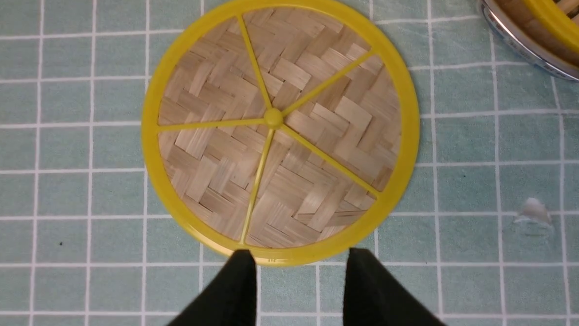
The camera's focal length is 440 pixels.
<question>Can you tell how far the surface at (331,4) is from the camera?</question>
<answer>I'd estimate 0.356 meters.</answer>
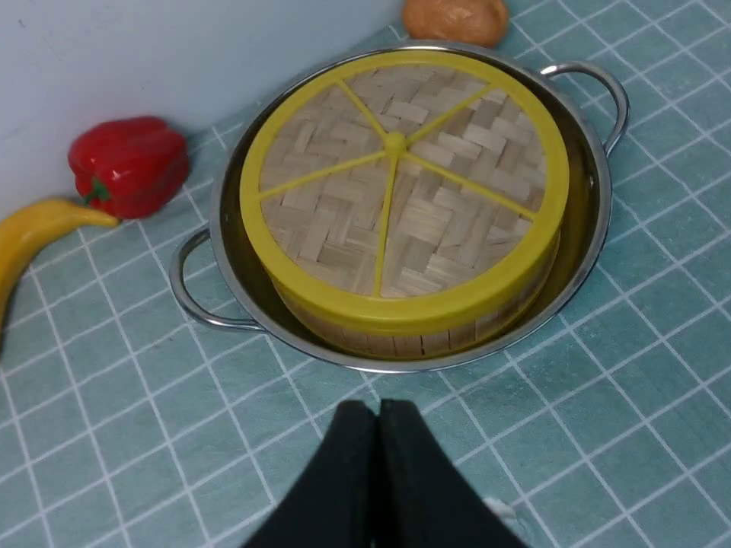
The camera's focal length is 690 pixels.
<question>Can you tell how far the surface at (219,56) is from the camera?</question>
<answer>I'd estimate 0.565 meters.</answer>
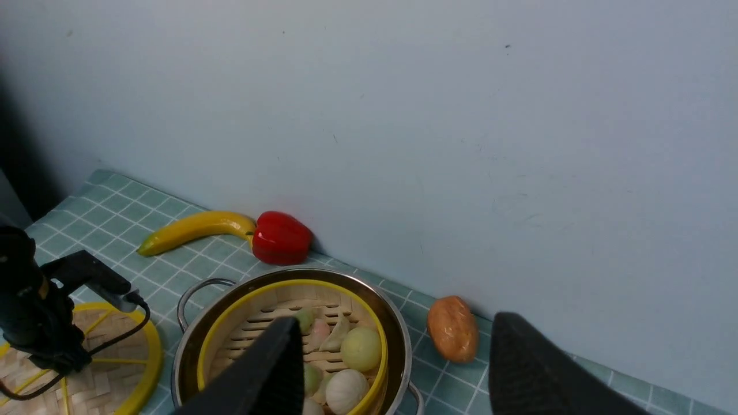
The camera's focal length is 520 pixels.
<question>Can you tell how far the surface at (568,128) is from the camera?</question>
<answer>I'd estimate 0.508 meters.</answer>
